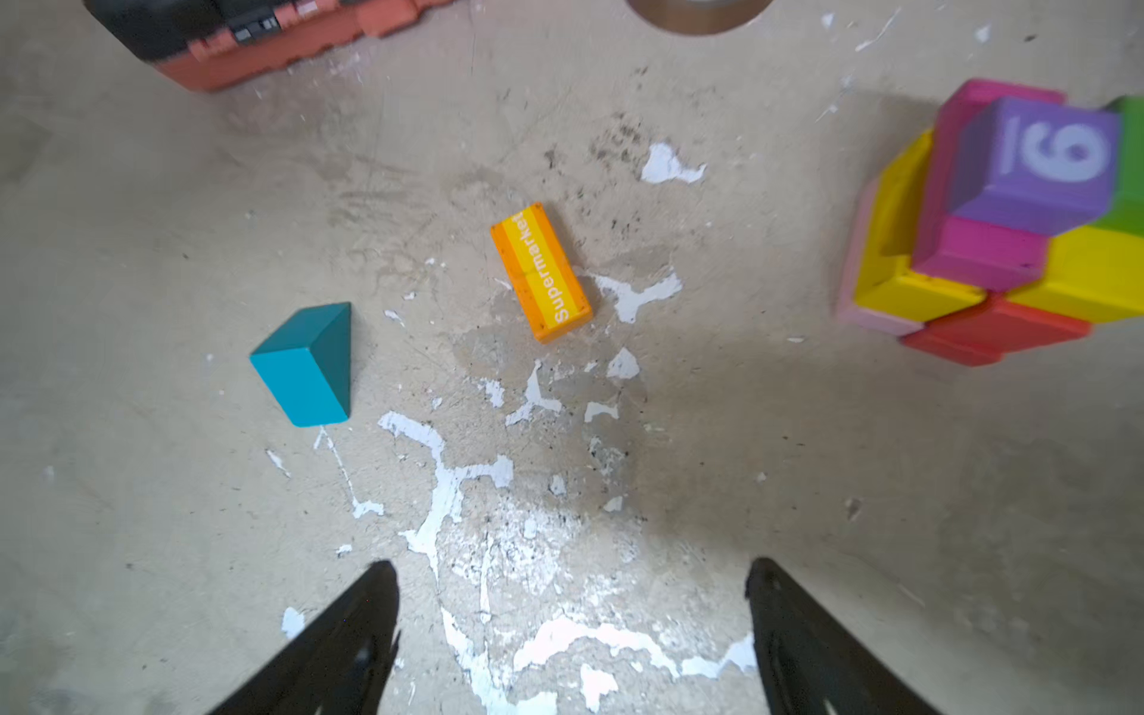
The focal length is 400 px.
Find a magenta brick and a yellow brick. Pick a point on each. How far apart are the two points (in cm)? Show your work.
Magenta brick: at (991, 257), depth ≈ 12.5 cm
Yellow brick: at (895, 291), depth ≈ 14.9 cm
Difference in the image plane ≈ 1.2 cm
Depth difference = 14.9 - 12.5 = 2.4 cm
Distance = √(difference in the image plane² + depth difference²) = √(1.2² + 2.4²) = 2.7 cm
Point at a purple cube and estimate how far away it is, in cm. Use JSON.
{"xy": [1034, 167], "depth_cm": 11.3}
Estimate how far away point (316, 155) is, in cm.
22.9
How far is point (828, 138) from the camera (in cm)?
19.7
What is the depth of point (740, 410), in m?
0.18
